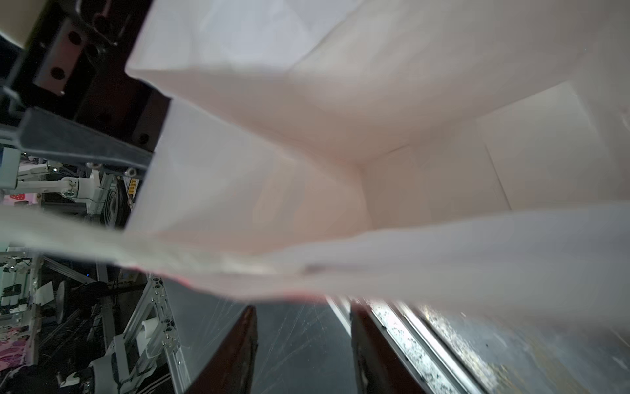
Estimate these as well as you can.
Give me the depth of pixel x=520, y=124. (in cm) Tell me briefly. Estimated at 21.5 centimetres.
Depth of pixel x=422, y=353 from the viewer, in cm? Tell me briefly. 24.5 centimetres from the camera.
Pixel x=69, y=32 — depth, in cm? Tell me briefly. Approximately 10.5 centimetres.
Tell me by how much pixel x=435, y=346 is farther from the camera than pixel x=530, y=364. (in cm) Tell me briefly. That's about 4.2 centimetres.
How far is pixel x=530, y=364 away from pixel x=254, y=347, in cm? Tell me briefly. My estimate is 26.0 centimetres.
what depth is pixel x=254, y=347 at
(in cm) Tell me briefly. Depth: 9.0 centimetres.
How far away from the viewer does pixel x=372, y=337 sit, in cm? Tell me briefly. Around 7.3 centimetres.
